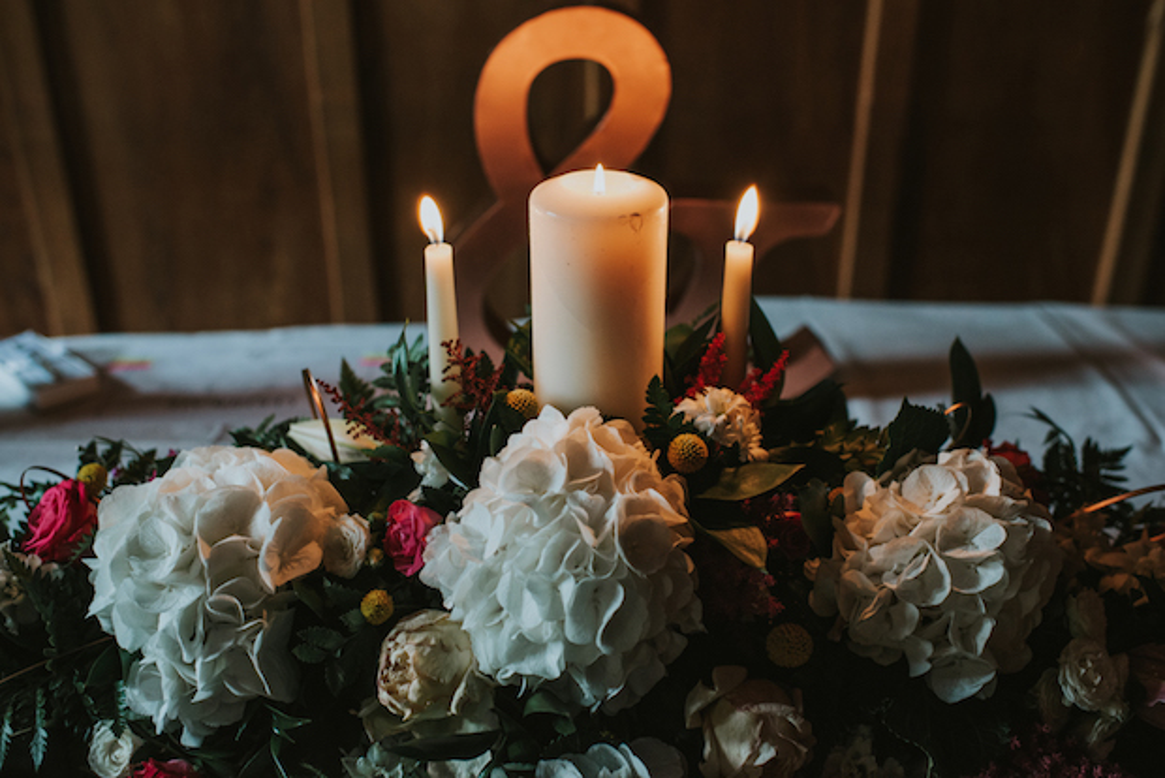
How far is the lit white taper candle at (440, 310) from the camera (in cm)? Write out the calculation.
Endpoints: (434, 200), (447, 422)
Real size ≈ 13.7 cm
Size in the image = √((447 − 434)² + (422 − 200)²) = 222 px
Focal length ≈ 900 px
Depth = focal length × real size / size in the image = 900 × 13.7 / 222 = 55.5 cm
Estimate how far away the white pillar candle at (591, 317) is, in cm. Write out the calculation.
Endpoints: (607, 169), (607, 416)
Real size ≈ 14.0 cm
Size in the image = 416 − 169 = 247 px
Depth = focal length × real size / size in the image = 900 × 14.0 / 247 = 51.0 cm
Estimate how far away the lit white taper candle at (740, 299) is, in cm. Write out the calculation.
Endpoints: (746, 189), (730, 388)
Real size ≈ 12.5 cm
Size in the image = √((746 − 730)² + (388 − 189)²) = 200 px
Depth = focal length × real size / size in the image = 900 × 12.5 / 200 = 56.2 cm
